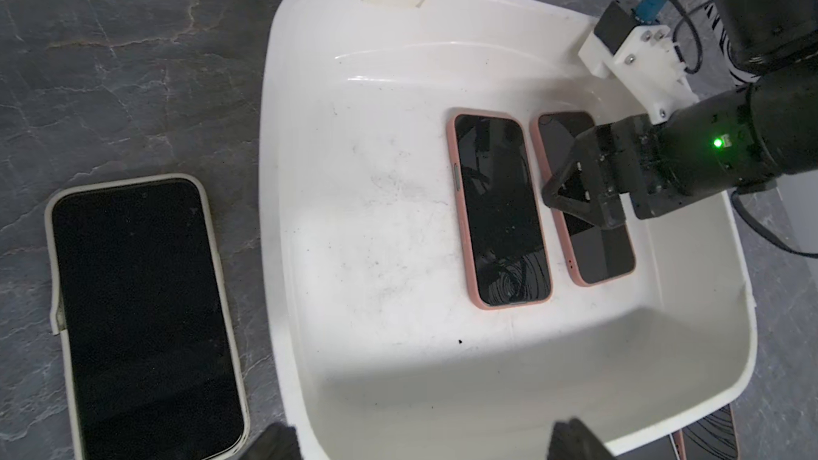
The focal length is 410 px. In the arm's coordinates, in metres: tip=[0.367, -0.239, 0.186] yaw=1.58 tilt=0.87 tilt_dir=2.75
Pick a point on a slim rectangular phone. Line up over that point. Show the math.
Slim rectangular phone: pixel (141, 325)
Going straight down, the gripper lands at: (305, 383)
Error right in the picture ~ -0.087 m
Error up in the picture ~ 0.030 m
Picture right, in the arm's axes = (cos(yaw), sin(yaw)) = (cos(1.58), sin(1.58)) = (-0.009, 1.000)
Picture up, in the arm's axes = (-sin(yaw), cos(yaw)) = (-1.000, -0.009)
Move = error right * picture right + error up * picture up = -0.087 * (-0.009, 1.000) + 0.030 * (-1.000, -0.009) = (-0.029, -0.087) m
New position = tip + move = (0.367, -0.239) + (-0.029, -0.087) = (0.338, -0.326) m
Distance to move = sqrt((-0.029)**2 + (-0.087)**2) = 0.092 m
Lined up to begin with (within 0.02 m)? 0.092 >= 0.02, so no
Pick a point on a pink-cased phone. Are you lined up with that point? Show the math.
Pink-cased phone: pixel (465, 112)
Going straight down, the gripper lands at: (305, 383)
Error right in the picture ~ 0.115 m
Error up in the picture ~ 0.193 m
Picture right, in the arm's axes = (cos(yaw), sin(yaw)) = (cos(1.58), sin(1.58)) = (-0.009, 1.000)
Picture up, in the arm's axes = (-sin(yaw), cos(yaw)) = (-1.000, -0.009)
Move = error right * picture right + error up * picture up = 0.115 * (-0.009, 1.000) + 0.193 * (-1.000, -0.009) = (-0.194, 0.113) m
New position = tip + move = (0.367, -0.239) + (-0.194, 0.113) = (0.173, -0.126) m
Distance to move = sqrt((-0.194)**2 + 0.113**2) = 0.225 m
Lined up (within 0.02 m)? 0.225 >= 0.02, so no
